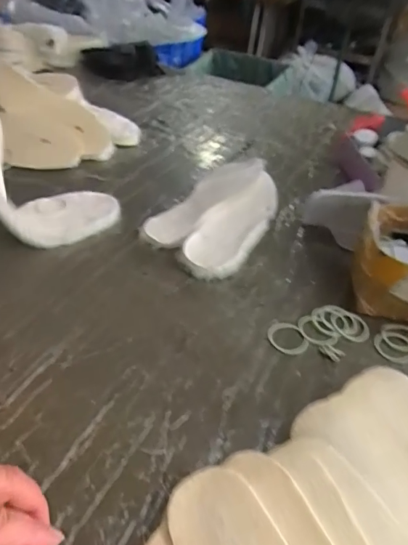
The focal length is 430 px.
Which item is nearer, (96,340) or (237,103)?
(96,340)

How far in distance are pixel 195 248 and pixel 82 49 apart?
2.634 feet

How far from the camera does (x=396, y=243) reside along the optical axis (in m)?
0.52

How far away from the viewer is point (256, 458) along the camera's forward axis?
334 mm

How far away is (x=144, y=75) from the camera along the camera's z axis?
107.6 cm

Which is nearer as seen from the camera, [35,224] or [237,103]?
[35,224]

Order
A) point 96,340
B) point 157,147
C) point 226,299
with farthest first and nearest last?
point 157,147 > point 226,299 > point 96,340

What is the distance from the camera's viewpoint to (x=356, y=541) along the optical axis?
0.28m

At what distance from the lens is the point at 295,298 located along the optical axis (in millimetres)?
521

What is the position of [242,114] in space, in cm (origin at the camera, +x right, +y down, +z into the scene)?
(9.2, -37.5, 101.6)

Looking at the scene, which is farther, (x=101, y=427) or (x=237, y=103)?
(x=237, y=103)

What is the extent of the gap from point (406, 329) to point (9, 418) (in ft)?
1.37

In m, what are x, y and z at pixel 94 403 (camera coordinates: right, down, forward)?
(-0.099, 0.119, 0.387)

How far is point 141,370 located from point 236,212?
0.940ft

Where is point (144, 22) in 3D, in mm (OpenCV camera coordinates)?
(-160, -668, 1143)

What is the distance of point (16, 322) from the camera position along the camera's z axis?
0.45 metres

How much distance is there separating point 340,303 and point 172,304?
202 mm

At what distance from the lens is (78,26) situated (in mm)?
1281

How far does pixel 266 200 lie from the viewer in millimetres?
630

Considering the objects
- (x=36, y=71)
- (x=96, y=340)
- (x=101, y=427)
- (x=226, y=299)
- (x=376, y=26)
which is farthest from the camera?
(x=376, y=26)

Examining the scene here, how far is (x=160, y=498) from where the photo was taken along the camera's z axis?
0.33 meters

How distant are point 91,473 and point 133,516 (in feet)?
0.15
